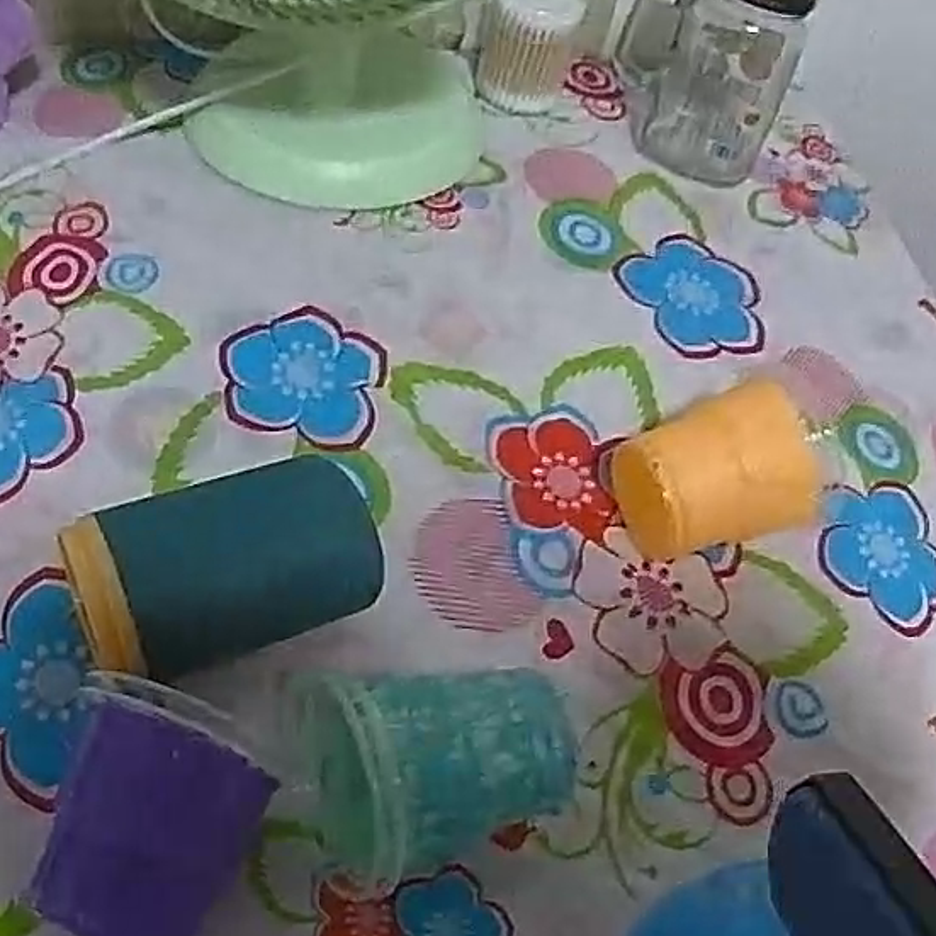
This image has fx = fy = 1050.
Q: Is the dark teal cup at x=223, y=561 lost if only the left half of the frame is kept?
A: no
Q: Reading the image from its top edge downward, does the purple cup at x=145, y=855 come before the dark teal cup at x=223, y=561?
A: no
